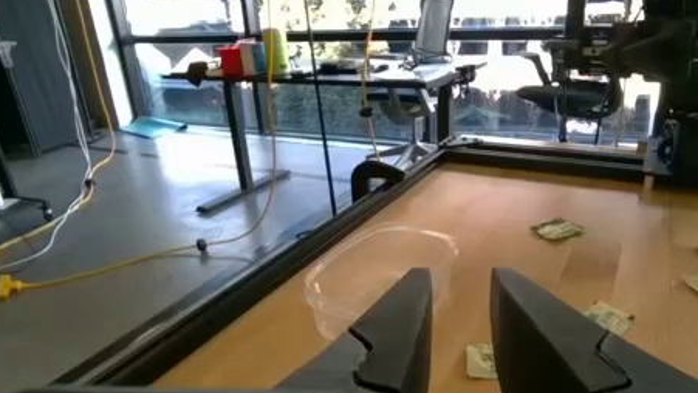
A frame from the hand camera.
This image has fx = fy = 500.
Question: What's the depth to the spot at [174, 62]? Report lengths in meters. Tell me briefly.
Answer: 4.16 m or so.

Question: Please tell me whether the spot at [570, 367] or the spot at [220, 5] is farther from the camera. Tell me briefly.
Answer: The spot at [220, 5] sits farther back.

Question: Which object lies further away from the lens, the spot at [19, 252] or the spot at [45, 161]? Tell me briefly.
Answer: My answer is the spot at [45, 161].

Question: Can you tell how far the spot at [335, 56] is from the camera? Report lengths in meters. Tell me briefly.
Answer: The depth is 3.52 m.

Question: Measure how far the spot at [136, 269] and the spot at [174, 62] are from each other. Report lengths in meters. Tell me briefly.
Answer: roughly 2.40 m

